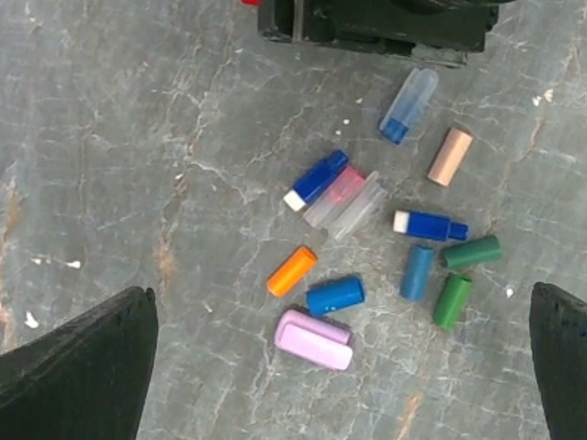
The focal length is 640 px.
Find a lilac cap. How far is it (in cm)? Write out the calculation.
Location: (305, 337)
Edges: (278, 326), (351, 355)
Apparent span = √((351 − 278)² + (355 − 326)²) = 79 px
Real span ≈ 4.4 cm
Distance = focal length × real span / apparent span = 640 × 4.4 / 79 = 35.6 cm
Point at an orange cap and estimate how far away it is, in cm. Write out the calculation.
Location: (300, 260)
Edges: (270, 292), (311, 252)
Apparent span = √((311 − 270)² + (292 − 252)²) = 57 px
Real span ≈ 3.3 cm
Distance = focal length × real span / apparent span = 640 × 3.3 / 57 = 37.1 cm
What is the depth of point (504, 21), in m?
0.34
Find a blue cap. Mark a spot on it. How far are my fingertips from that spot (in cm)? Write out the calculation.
Where the fingertips would meet: pixel (340, 297), depth ≈ 14.9 cm
Blue cap: pixel (336, 296), depth ≈ 35.6 cm
Ahead = object depth − fingertip depth = 35.6 − 14.9 = 20.7 cm
Right of the fingertips ≈ -0.5 cm
Down from the fingertips ≈ 2.5 cm
Straight-line distance = √(ahead² + right² + down²) = √(20.7² + (-0.5)² + 2.5²) = 20.9 cm
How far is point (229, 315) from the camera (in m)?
0.38
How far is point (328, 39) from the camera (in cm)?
22.5
